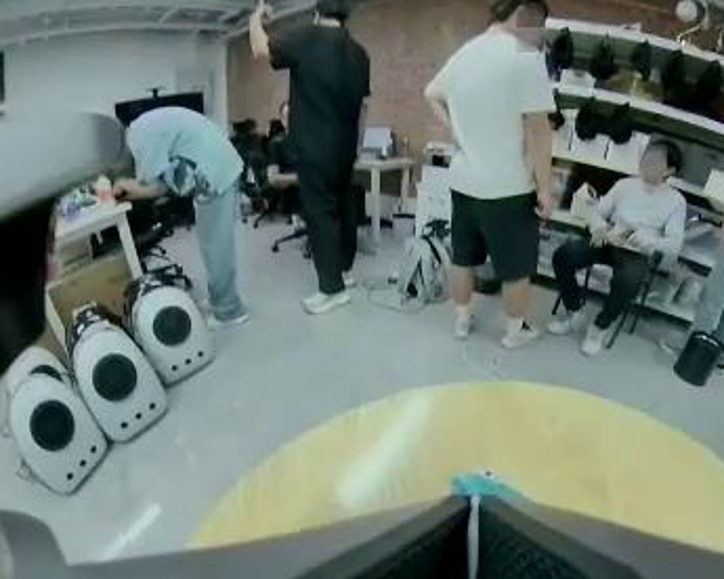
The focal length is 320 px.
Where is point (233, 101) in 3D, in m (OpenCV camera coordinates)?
(-2.112, -2.890, 4.872)

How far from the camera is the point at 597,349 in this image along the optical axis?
1428 millimetres

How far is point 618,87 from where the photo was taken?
145.7cm

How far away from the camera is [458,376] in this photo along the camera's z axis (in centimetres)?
144.4

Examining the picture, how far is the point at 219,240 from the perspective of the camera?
1798mm

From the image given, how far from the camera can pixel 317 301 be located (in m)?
2.092

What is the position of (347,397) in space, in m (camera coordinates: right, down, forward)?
(-0.081, 0.476, 1.397)

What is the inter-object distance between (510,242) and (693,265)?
158.1 cm

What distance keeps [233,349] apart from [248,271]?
1119 millimetres

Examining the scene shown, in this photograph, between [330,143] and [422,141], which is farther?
[422,141]

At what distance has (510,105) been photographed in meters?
1.091

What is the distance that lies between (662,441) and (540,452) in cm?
15.4

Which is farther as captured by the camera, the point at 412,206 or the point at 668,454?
the point at 412,206

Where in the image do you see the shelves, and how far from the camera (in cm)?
(632, 99), 136.8 cm

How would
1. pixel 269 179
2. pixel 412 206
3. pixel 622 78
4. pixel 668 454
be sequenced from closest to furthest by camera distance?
1. pixel 668 454
2. pixel 622 78
3. pixel 269 179
4. pixel 412 206

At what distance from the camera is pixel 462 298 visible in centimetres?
170.1

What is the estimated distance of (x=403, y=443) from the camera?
289 mm

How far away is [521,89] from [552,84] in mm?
1074
